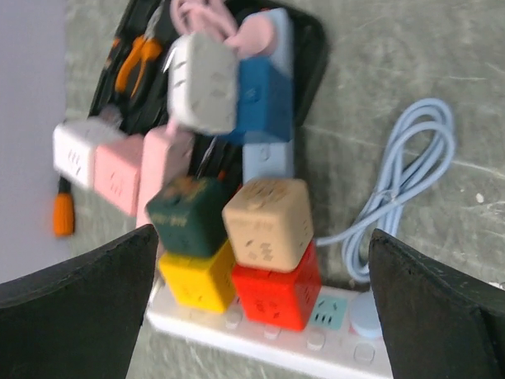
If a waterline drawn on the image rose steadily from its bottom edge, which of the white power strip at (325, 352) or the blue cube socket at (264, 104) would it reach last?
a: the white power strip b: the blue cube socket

b

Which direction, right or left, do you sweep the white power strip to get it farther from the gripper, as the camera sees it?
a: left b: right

b

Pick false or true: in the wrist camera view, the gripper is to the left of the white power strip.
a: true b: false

a

